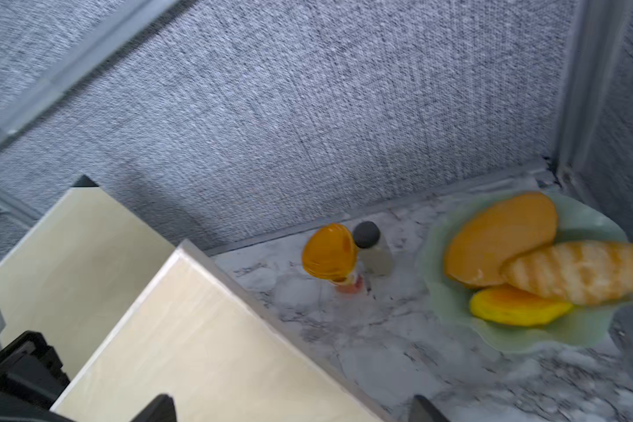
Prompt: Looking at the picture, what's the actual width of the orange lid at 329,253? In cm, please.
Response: 9.0 centimeters

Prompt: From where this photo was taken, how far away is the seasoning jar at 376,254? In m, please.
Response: 0.495 meters

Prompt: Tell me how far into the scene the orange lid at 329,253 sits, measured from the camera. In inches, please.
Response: 19.1 inches

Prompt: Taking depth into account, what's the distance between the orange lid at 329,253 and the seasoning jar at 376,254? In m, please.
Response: 0.082 meters

